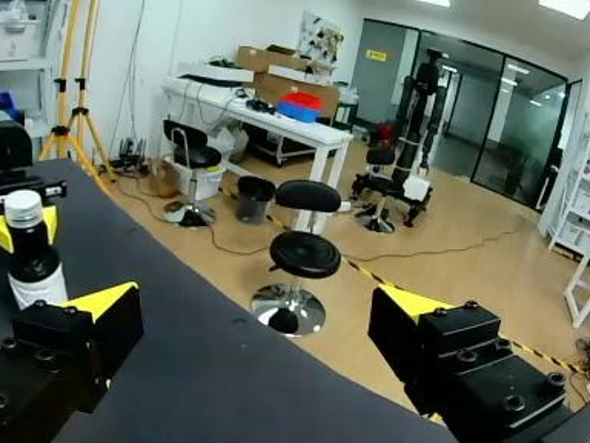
the point at [438, 282] vs the bottle at [34, 263] nearer camera = bottle at [34, 263]
the point at [237, 306] camera depth (millimetres) = 467
the point at [119, 88] camera distance (millimetres) = 2145
